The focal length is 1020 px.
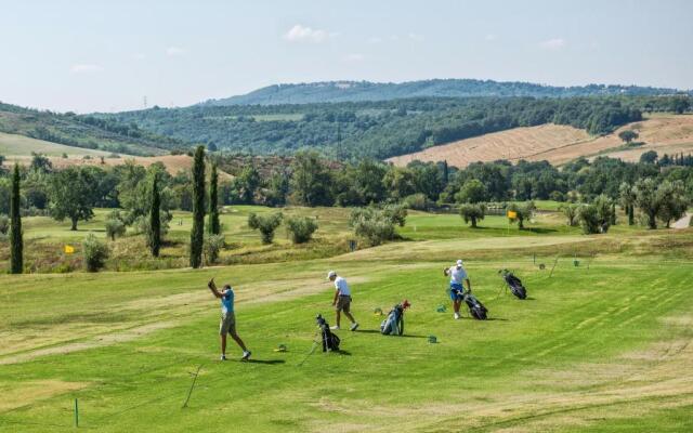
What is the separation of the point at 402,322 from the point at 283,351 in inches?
205

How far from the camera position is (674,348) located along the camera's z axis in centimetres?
3531

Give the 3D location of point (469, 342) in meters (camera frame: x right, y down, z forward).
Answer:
(4.34, 4.45, 35.91)

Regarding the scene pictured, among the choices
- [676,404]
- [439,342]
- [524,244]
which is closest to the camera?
[676,404]

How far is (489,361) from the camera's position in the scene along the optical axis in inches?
1293

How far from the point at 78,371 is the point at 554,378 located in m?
14.6

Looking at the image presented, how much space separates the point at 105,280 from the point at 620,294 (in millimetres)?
34130

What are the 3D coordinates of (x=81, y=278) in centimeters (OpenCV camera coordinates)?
(-1784, 419, 6850)

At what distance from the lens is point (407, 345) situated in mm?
35281

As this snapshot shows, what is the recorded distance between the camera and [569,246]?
7206cm

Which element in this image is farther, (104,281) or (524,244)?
(524,244)

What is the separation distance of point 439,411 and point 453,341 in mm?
10441

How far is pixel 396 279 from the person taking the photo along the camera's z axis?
2159 inches

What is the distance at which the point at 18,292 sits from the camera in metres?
61.8

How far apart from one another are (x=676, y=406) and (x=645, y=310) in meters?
20.4

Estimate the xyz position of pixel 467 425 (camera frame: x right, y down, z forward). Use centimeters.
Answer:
(275, 477, 2312)

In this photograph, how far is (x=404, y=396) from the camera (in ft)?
91.2

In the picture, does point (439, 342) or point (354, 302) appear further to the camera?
point (354, 302)

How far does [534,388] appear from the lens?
28.9m

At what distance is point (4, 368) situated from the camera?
32.8 metres

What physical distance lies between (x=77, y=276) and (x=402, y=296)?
3062 cm

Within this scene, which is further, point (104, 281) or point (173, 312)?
point (104, 281)

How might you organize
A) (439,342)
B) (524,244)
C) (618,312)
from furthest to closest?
(524,244) → (618,312) → (439,342)
